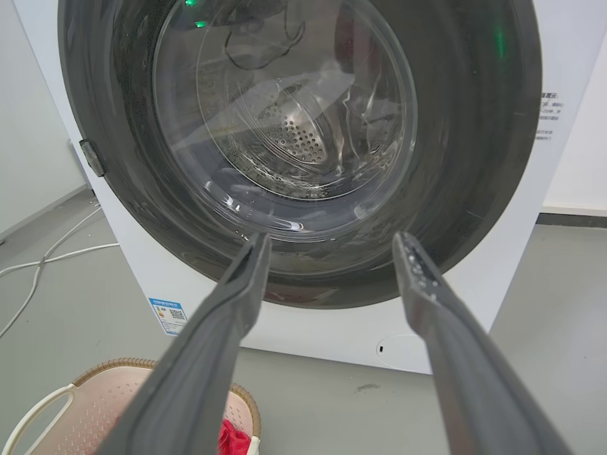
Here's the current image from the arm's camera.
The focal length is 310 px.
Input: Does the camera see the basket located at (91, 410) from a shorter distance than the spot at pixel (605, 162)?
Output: yes
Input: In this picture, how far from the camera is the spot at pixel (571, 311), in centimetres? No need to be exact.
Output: 67
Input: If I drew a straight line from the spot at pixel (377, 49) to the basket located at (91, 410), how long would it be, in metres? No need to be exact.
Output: 0.63
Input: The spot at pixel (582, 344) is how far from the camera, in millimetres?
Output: 604
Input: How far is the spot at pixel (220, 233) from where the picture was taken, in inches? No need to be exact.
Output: 17
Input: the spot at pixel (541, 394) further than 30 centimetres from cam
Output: yes
